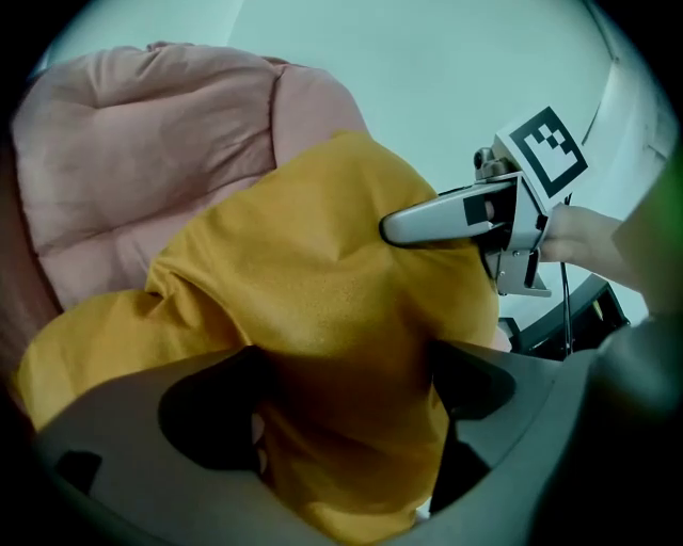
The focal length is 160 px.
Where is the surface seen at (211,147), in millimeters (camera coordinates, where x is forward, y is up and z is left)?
(133, 148, 158)

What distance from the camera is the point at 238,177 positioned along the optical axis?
0.595ft

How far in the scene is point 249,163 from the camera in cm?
18.4

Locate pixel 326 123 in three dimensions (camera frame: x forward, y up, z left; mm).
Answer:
(199, 231, 27)

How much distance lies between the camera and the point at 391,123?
1.001ft

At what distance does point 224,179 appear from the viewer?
169 mm

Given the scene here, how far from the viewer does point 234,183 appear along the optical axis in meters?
0.179

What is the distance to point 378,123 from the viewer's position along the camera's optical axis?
297 millimetres

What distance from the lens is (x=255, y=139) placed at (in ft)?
0.566

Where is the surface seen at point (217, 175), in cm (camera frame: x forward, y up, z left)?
(15.8, 12.3, 16.2)

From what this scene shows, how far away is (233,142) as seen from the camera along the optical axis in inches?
5.90

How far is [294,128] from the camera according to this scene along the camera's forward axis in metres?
0.193
